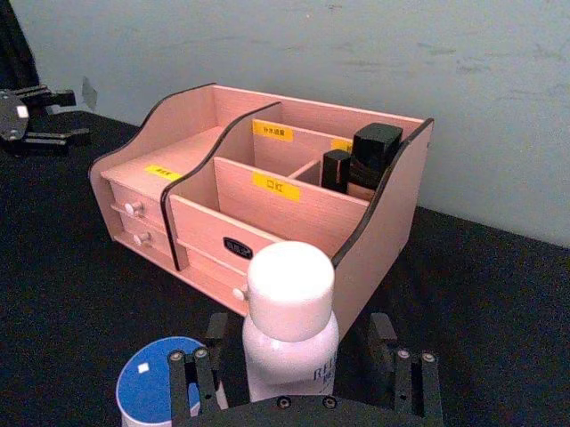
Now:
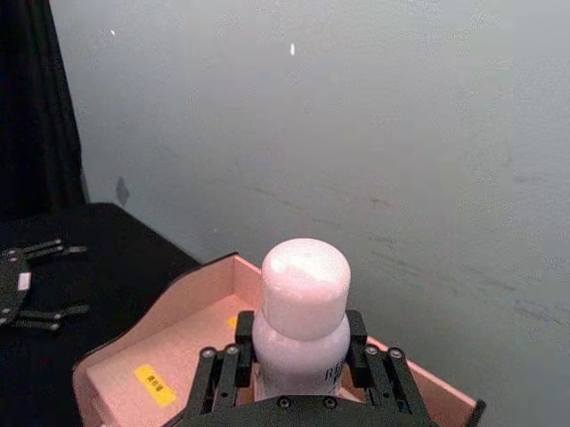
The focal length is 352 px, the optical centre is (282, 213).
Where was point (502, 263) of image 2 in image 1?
[443, 30]
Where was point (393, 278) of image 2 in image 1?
[356, 82]
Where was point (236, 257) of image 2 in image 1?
[214, 86]
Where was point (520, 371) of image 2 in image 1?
[464, 127]
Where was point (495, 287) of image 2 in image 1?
[439, 56]
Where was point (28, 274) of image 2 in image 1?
[24, 107]
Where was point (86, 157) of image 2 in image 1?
[42, 69]
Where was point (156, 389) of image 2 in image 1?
[165, 174]
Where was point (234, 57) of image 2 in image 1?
out of view
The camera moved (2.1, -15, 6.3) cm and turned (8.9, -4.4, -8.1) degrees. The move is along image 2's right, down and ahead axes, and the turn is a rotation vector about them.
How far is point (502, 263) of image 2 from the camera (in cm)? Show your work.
In image 1: (443, 30)
Lens distortion: small
Corrected for the turn = (443, 30) rotated by (-8.9, 4.4, 8.1) degrees = (486, 114)
Disparity in y = 114 - 263 = -149 px
Pixels from centre = 114 - 213 = -99 px
Depth = (focal length * move down - pixels from centre * move ahead) / disparity = (352 * (-15) - (-99) * 6.3) / (-149) = (-5280 - (-623.7)) / (-149) = -4656.3 / (-149) = 31.3 cm
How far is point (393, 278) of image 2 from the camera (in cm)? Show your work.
In image 1: (356, 82)
Lens distortion: small
Corrected for the turn = (356, 82) rotated by (-8.9, 4.4, 8.1) degrees = (395, 152)
Disparity in y = 152 - 278 = -126 px
Pixels from centre = 152 - 213 = -61 px
Depth = (focal length * move down - pixels from centre * move ahead) / disparity = (352 * (-15) - (-61) * 6.3) / (-126) = (-5280 - (-384.3)) / (-126) = -4895.7 / (-126) = 38.9 cm
